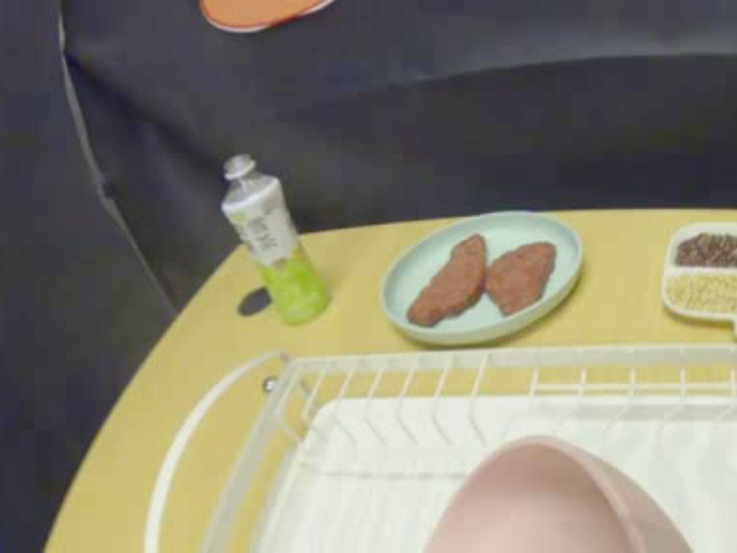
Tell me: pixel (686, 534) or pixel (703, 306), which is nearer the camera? pixel (686, 534)
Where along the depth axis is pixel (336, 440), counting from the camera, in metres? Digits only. 0.512
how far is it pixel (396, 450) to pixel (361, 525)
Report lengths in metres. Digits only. 0.076
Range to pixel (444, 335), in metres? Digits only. 0.569
